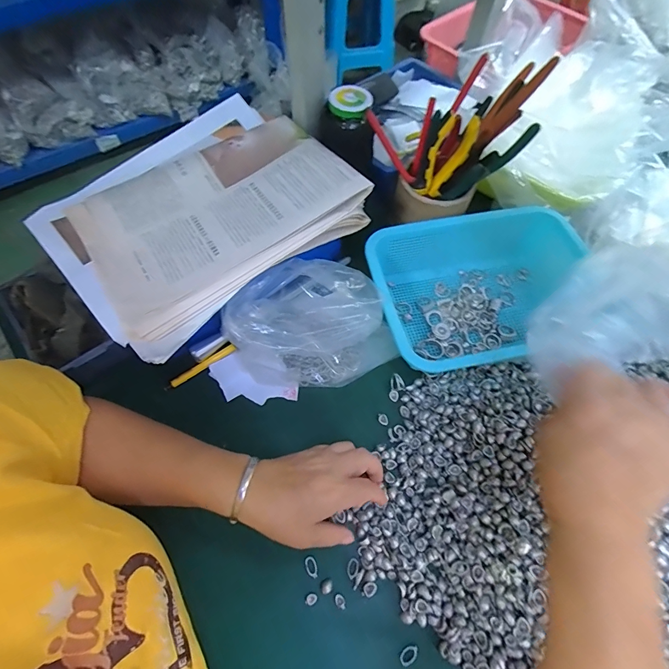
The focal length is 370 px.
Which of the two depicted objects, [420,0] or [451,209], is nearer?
[451,209]

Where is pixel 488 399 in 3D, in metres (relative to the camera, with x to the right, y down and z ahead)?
(0.167, 0.070, 0.399)

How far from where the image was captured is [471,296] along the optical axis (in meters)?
0.492

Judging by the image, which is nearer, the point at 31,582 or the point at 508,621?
the point at 31,582

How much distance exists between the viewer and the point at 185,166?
1.479 feet

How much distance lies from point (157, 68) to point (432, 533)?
2468mm

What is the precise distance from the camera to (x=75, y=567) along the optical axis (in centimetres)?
20.8

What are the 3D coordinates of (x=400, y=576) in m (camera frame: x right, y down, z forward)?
(0.062, 0.226, 0.344)

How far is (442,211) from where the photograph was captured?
0.478 m

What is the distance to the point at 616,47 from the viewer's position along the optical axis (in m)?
0.561

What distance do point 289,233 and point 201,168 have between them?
6.49 inches

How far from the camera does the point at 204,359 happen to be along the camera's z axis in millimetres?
441

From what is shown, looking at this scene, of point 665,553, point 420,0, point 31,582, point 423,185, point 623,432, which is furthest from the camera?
point 420,0

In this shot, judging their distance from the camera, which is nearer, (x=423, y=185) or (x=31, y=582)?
(x=31, y=582)

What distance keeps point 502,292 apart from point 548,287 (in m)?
0.064

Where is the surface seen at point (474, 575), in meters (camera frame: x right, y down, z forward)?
(0.127, 0.219, 0.334)

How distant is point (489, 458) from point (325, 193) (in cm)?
32.2

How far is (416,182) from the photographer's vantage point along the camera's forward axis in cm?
45.8

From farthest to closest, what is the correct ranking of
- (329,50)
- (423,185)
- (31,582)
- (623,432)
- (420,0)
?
1. (420,0)
2. (329,50)
3. (423,185)
4. (623,432)
5. (31,582)

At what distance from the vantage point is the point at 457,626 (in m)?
0.324

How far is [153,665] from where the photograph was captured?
9.13 inches

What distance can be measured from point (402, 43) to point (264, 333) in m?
2.399

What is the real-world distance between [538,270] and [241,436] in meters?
0.447
